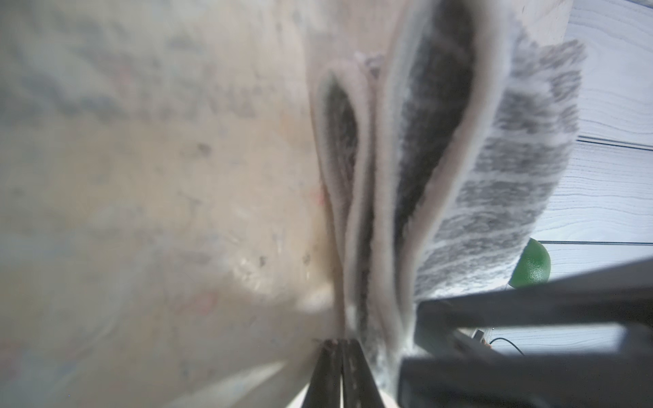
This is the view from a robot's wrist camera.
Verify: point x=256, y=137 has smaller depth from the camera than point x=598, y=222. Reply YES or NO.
YES.

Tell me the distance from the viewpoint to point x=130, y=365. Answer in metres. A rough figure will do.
0.04 m.

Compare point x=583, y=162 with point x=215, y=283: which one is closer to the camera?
Point x=215, y=283.

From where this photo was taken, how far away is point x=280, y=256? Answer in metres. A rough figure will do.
0.06 m.

